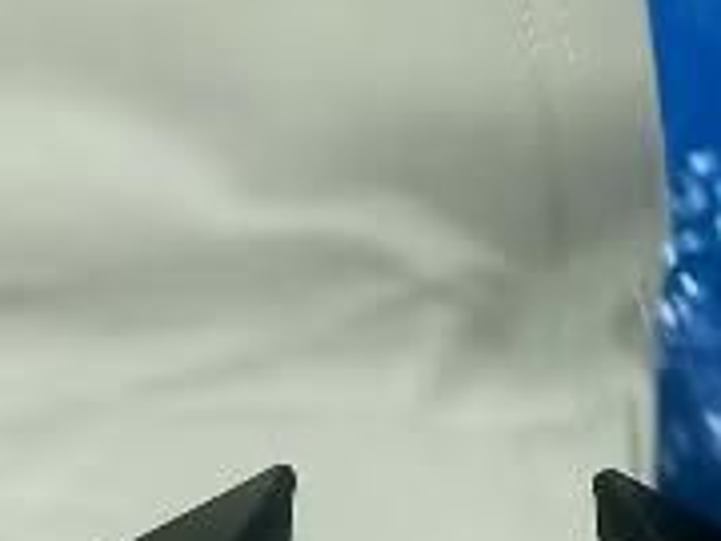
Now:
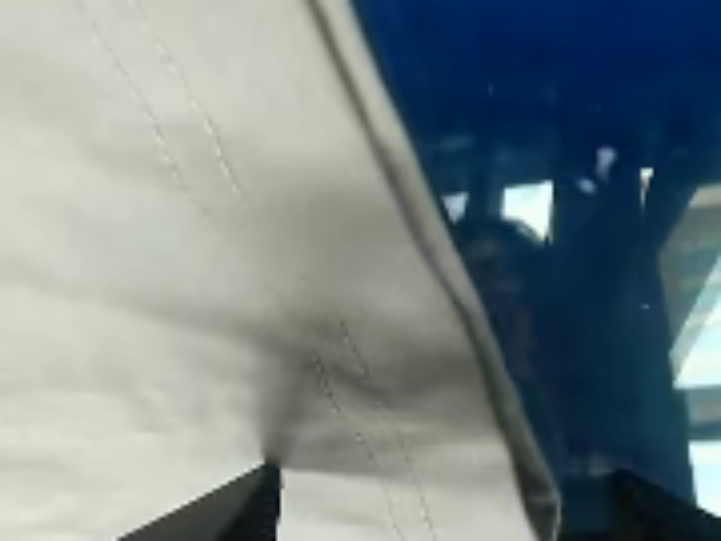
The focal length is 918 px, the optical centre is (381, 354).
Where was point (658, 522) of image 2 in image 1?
on the gripper
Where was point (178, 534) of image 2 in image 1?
on the gripper
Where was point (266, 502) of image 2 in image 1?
on the gripper
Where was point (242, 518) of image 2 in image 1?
on the gripper
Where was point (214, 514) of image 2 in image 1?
on the gripper
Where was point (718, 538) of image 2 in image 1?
on the gripper
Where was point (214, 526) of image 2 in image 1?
on the gripper
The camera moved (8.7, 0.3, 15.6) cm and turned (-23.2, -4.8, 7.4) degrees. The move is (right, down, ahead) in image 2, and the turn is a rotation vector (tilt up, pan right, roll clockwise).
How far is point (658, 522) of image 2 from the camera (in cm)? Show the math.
Match in image 1: it moves with the camera, so can't triangulate
Estimated depth ~ 14.7 cm
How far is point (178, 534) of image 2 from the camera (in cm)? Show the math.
Match in image 1: it moves with the camera, so can't triangulate
Estimated depth ~ 13.2 cm
